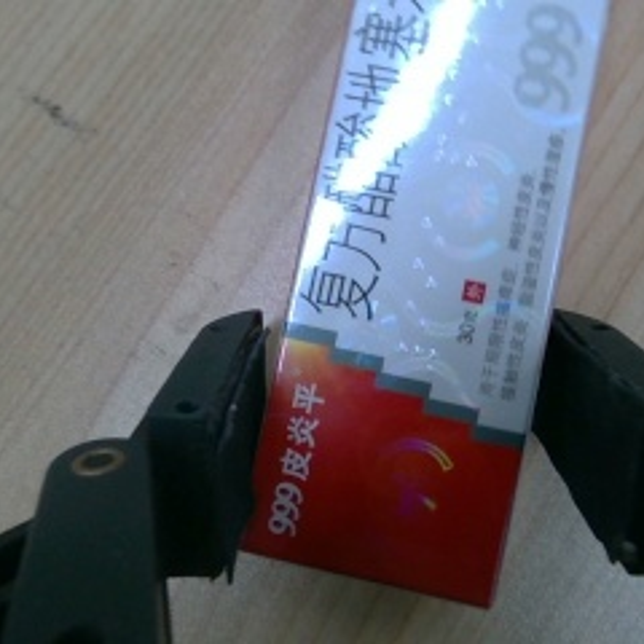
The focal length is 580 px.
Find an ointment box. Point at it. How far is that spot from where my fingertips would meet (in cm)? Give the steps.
Where the fingertips would meet: at (396, 355), depth: about 11.2 cm
Ointment box: at (411, 342), depth: about 8.1 cm
Forward = object depth - fingertip depth = 8.1 - 11.2 = -3.1 cm
Right of the fingertips: about -0.1 cm
Down from the fingertips: about -0.4 cm
Total distance = sqrt(forward^2 + right^2 + down^2) = sqrt((-3.1)^2 + (-0.1)^2 + (-0.4)^2) = 3.1 cm
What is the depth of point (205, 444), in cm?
6.7
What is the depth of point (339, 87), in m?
0.084
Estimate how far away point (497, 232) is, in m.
0.081
